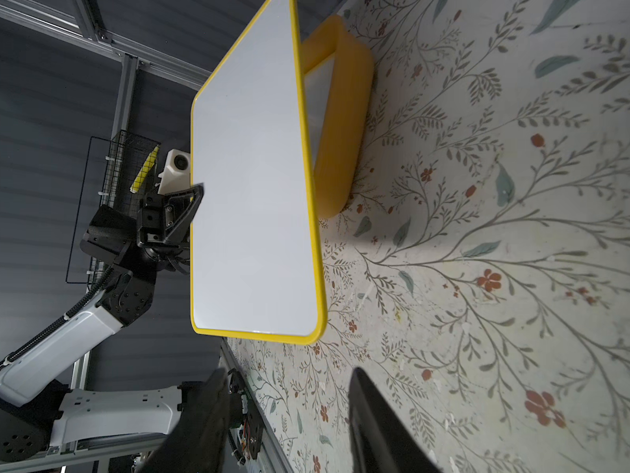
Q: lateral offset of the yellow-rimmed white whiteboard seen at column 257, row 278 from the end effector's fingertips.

Left by 2.9 cm.

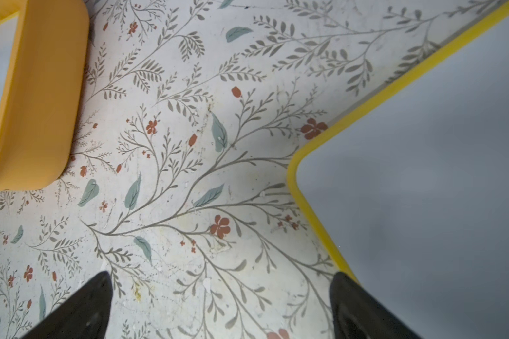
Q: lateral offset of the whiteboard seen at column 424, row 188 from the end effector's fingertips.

Right by 10.7 cm.

